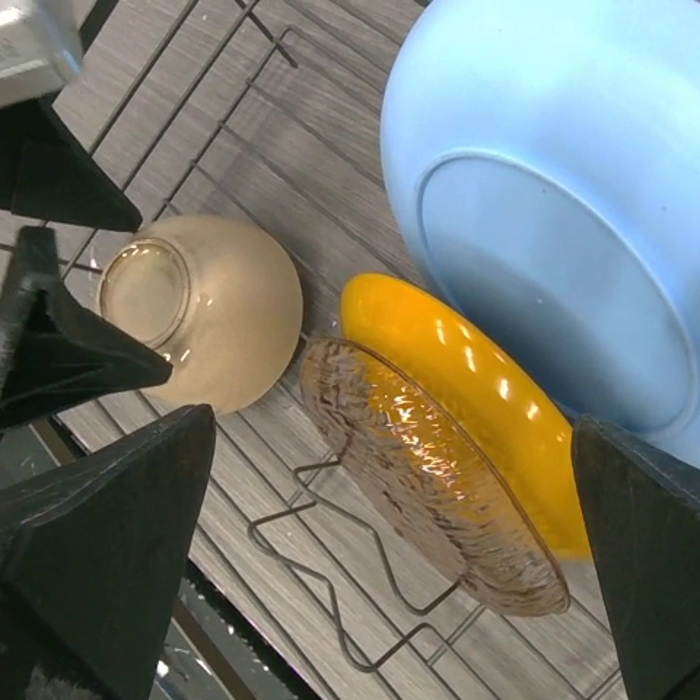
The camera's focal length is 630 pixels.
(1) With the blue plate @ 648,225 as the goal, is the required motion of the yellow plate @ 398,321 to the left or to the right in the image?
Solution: Right.
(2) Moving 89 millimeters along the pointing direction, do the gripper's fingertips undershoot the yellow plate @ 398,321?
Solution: No.
